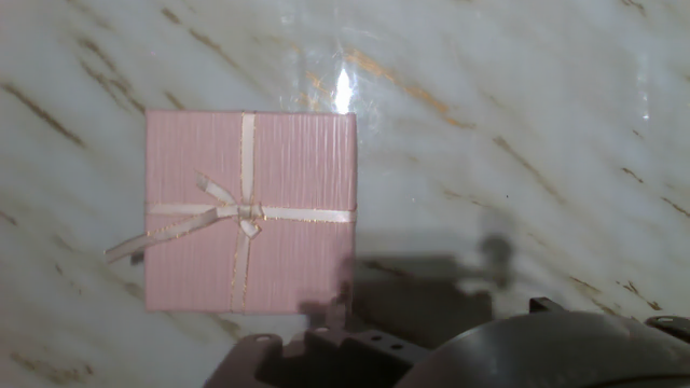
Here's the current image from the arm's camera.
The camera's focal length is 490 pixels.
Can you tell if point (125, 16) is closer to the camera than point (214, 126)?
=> no
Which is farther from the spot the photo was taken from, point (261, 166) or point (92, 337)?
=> point (92, 337)
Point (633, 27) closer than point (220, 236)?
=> no
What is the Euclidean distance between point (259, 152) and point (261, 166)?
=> ~10 millimeters
